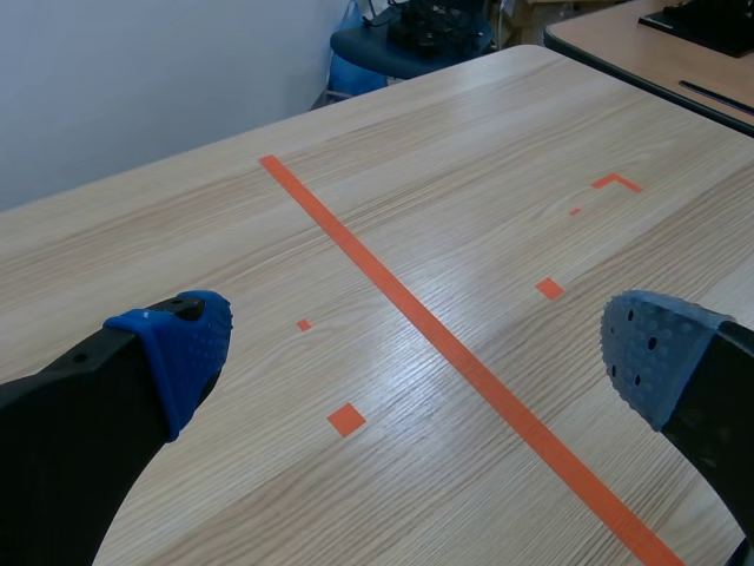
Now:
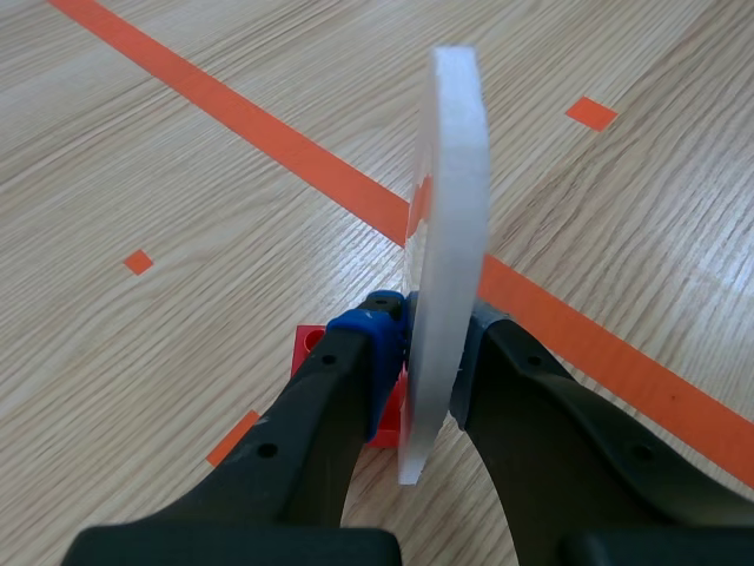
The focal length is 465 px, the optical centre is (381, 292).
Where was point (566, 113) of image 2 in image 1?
[535, 286]
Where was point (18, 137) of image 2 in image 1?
[248, 248]
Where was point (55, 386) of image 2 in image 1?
[264, 374]
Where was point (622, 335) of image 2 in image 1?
[528, 406]
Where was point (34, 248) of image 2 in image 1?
[255, 308]
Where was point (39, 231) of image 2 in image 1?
[258, 300]
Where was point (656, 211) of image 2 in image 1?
[567, 349]
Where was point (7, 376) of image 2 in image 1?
[243, 366]
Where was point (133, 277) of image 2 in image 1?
[300, 332]
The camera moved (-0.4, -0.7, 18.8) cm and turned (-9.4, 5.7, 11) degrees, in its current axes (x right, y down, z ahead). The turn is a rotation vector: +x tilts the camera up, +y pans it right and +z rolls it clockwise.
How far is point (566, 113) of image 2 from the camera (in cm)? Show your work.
In image 1: (535, 286)
Lens distortion: small
Without the rotation = (535, 286) rotated by (9.4, -5.7, -11) degrees = (477, 186)
Parallax in x = 477 - 566 = -89 px
Pixels from centre = 477 - 381 = 96 px
Depth = (focal length · move right - pixels from centre · move ahead) / parallax = (465 · (-0.4) - 96 · 18.8) / (-89) = (-186 - 1804.8) / (-89) = -1990.8 / (-89) = 22.4 cm
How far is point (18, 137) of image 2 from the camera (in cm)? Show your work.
In image 1: (248, 248)
Lens distortion: small
Without the rotation = (248, 248) rotated by (9.4, -5.7, -11) degrees = (178, 199)
Parallax in x = 178 - 18 = 160 px
Pixels from centre = 178 - 381 = -203 px
Depth = (focal length · move right - pixels from centre · move ahead) / parallax = (465 · (-0.4) - (-203) · 18.8) / 160 = (-186 - (-3816.4)) / 160 = 3630.4 / 160 = 22.7 cm
